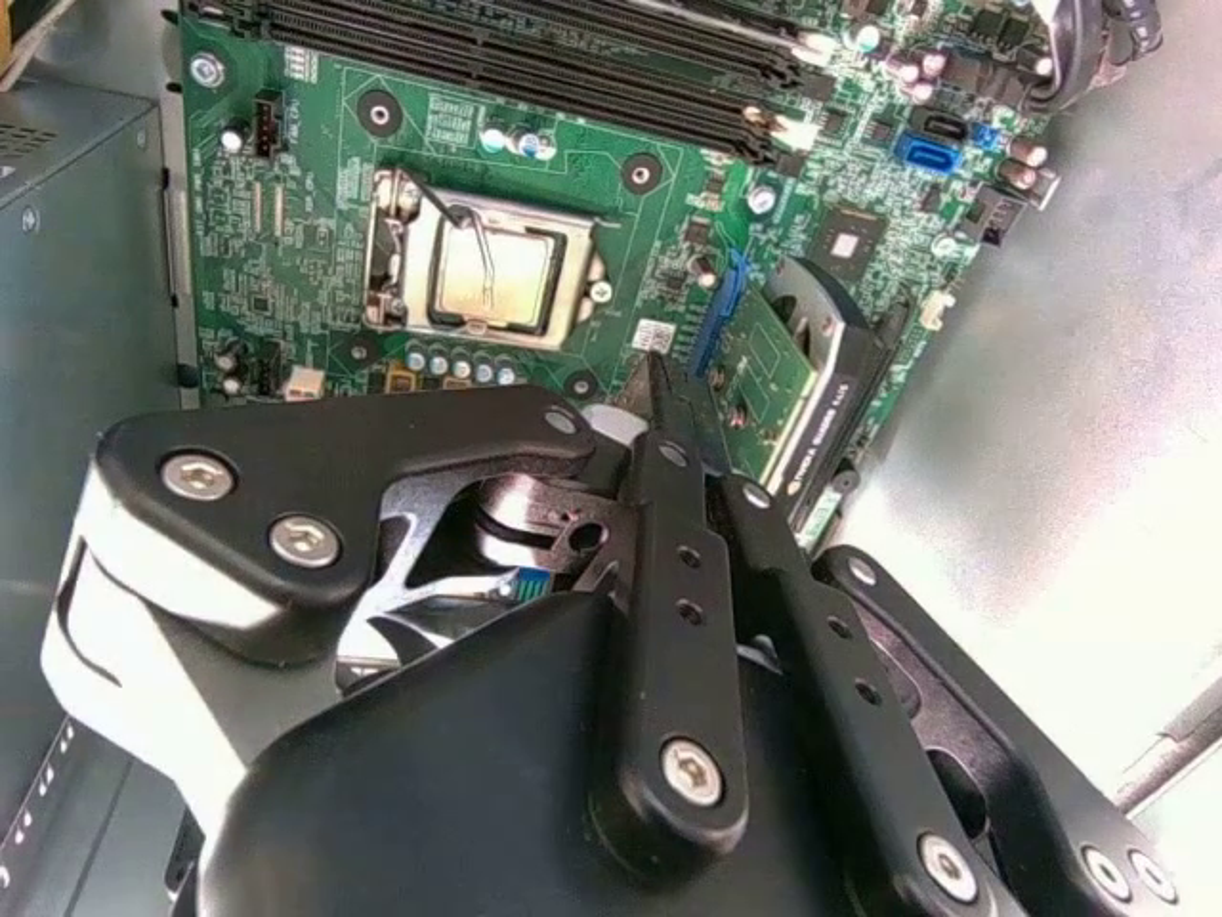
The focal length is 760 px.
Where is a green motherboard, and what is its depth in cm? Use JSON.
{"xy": [298, 128], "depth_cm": 20.5}
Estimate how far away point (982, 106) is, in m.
0.218
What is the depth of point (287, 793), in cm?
5.7
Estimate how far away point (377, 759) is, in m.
0.061
